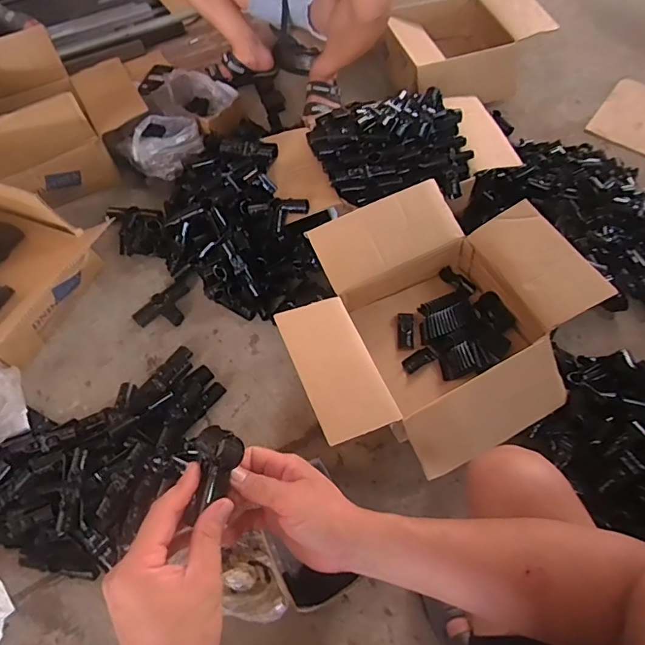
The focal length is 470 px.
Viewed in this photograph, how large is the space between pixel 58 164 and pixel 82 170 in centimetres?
5.1

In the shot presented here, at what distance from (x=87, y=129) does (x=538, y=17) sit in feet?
4.439

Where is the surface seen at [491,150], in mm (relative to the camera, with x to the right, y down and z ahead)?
(414, -421, 1156)

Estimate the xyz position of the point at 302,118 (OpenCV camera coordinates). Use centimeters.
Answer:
(-5.4, -55.8, 128.9)

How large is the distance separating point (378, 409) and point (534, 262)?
41.1 cm

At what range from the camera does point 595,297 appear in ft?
2.754

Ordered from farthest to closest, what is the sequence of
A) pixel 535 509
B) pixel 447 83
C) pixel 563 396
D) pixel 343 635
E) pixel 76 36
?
pixel 76 36 > pixel 447 83 > pixel 563 396 > pixel 343 635 > pixel 535 509

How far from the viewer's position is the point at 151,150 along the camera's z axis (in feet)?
3.757

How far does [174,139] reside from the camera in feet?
3.821

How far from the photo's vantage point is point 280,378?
3.202 feet

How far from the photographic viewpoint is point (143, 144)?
1140 mm

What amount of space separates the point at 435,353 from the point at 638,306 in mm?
523

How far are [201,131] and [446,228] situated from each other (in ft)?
2.252

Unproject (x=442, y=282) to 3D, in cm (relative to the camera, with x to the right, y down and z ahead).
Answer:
(26.2, -8.7, 102.9)

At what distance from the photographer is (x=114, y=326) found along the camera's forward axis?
103.3 cm

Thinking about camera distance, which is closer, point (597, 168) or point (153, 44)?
point (597, 168)

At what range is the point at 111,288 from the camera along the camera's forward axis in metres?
1.082

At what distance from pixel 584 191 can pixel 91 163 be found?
3.892ft

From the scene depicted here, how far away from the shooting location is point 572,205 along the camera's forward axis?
1114 mm

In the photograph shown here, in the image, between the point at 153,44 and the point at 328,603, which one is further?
the point at 153,44

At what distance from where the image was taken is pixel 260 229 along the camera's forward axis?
100.3 centimetres

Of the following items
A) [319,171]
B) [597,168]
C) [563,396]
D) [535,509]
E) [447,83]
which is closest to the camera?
[535,509]

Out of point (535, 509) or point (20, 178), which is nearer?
point (535, 509)
